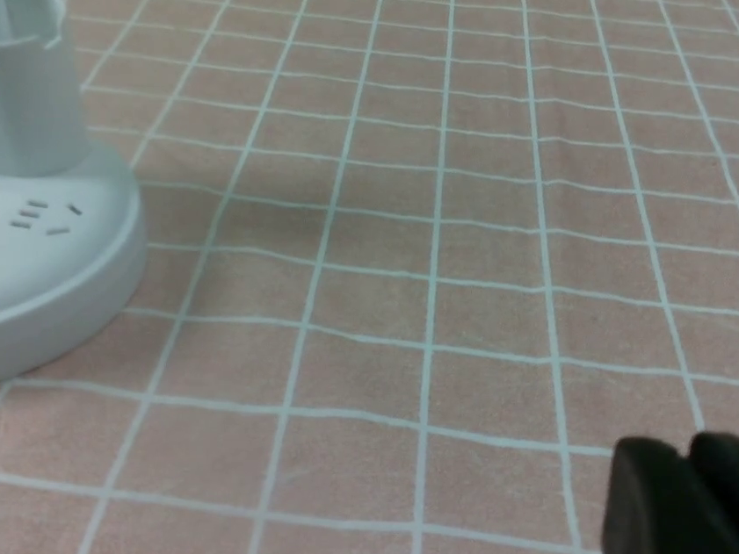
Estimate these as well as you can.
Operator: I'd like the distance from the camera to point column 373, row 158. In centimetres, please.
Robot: Relative to the camera, point column 373, row 158 sits at a depth of 39.8 centimetres.
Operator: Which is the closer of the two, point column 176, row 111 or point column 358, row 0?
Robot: Of point column 176, row 111 and point column 358, row 0, the shallower in depth is point column 176, row 111.
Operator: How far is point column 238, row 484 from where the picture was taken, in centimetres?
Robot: The distance between the lens and point column 238, row 484 is 25.4 centimetres.
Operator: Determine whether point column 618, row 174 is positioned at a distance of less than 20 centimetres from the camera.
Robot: no
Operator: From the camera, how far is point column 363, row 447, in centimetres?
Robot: Point column 363, row 447 sits 26.7 centimetres from the camera.
